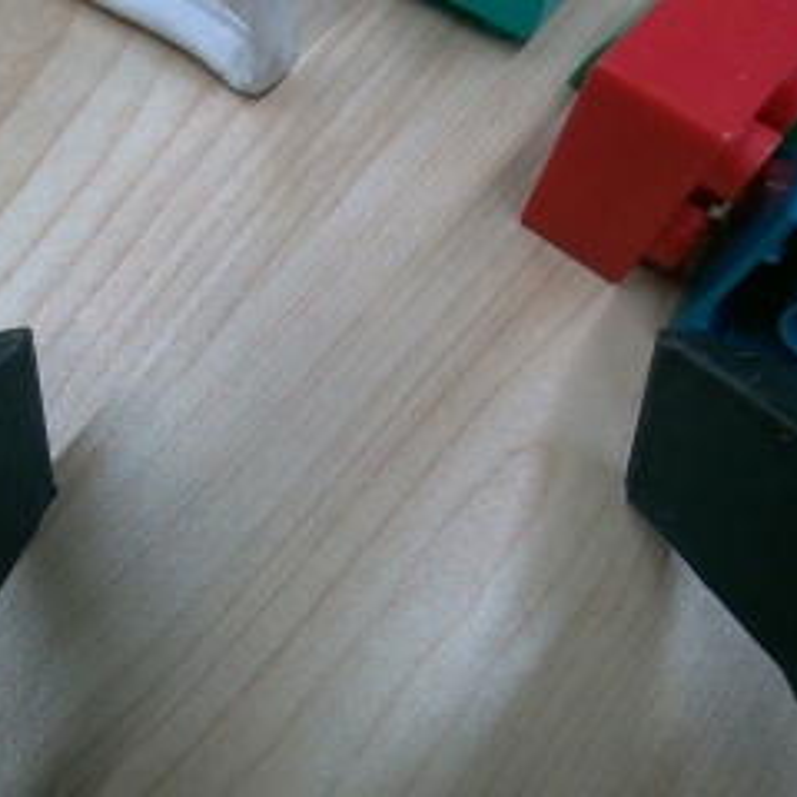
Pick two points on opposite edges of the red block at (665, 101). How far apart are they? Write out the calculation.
Real size ≈ 2.4 cm
Edges: (605, 53), (752, 172)
Size in pixels = √((752 - 605)² + (172 - 53)²) = 189 px
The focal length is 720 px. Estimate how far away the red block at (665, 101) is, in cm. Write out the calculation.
Depth = focal length × real size / size in pixels = 720 × 2.4 / 189 = 9.1 cm
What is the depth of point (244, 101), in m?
0.127
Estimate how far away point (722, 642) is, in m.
0.092
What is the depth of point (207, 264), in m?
0.114
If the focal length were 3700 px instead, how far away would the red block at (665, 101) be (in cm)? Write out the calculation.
Depth = focal length × real size / size in pixels = 3700 × 2.4 / 189 = 47.0 cm
